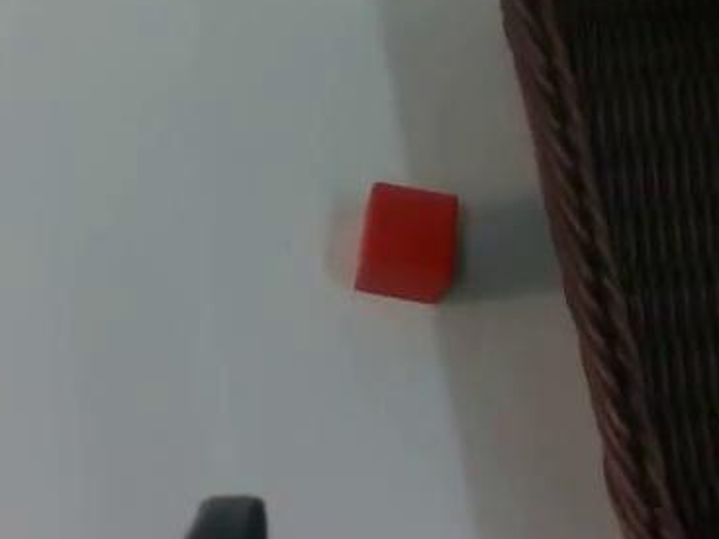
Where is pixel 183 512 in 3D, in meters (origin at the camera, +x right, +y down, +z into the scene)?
(-0.055, 0.075, 0.372)

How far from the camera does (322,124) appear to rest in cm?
43.4

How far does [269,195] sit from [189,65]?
0.060 meters

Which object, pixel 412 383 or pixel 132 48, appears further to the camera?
pixel 132 48

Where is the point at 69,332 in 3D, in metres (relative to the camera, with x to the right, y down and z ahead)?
(-0.095, 0.021, 0.389)

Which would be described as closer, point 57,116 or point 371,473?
point 371,473

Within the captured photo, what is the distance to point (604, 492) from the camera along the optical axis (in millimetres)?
394

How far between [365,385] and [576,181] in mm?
98

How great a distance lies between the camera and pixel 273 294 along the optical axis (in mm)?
405

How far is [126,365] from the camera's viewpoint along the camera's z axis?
1.272 feet

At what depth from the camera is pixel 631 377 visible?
13.16 inches

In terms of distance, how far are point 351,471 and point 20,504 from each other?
10.3 centimetres

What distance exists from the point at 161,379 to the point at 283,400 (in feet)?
0.131

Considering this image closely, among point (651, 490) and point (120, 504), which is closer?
point (651, 490)

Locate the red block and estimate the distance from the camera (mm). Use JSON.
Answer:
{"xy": [410, 244], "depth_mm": 386}

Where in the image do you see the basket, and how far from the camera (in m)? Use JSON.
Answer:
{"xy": [543, 147], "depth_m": 0.366}

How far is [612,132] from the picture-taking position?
0.438m

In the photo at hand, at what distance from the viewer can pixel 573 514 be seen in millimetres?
390

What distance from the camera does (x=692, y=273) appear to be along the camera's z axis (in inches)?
16.52
